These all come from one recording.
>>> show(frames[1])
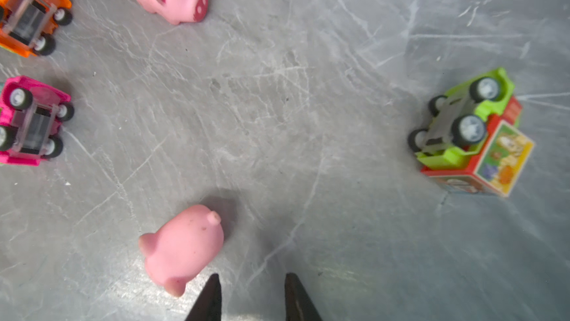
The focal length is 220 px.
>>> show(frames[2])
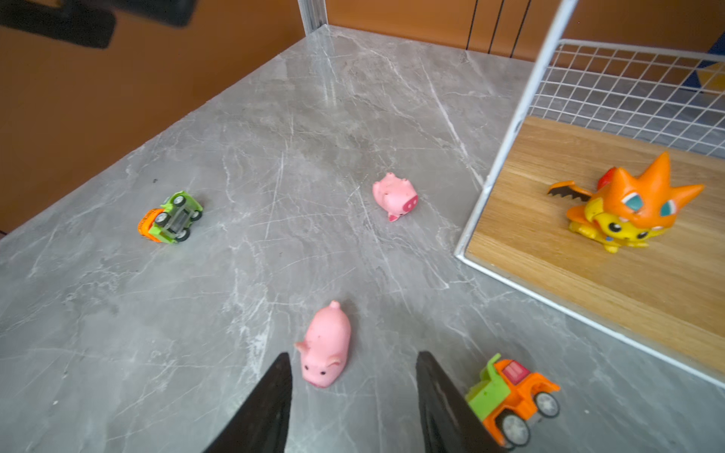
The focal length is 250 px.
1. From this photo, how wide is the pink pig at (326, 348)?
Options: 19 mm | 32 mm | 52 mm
32 mm
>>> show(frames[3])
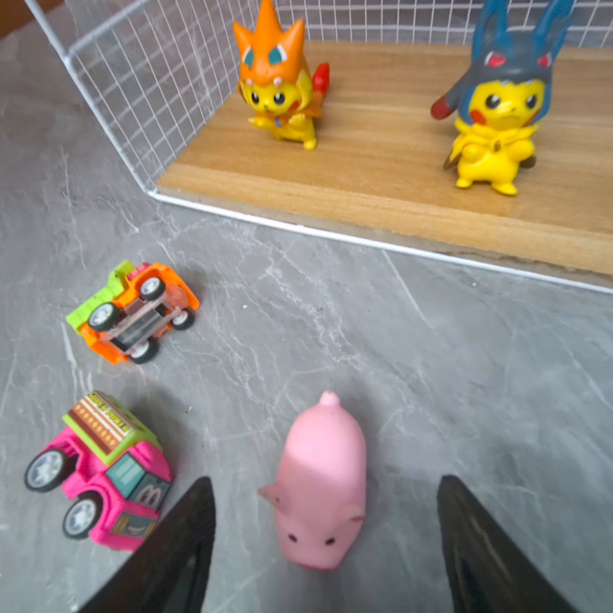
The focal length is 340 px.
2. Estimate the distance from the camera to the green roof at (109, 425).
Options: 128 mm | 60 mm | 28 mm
128 mm
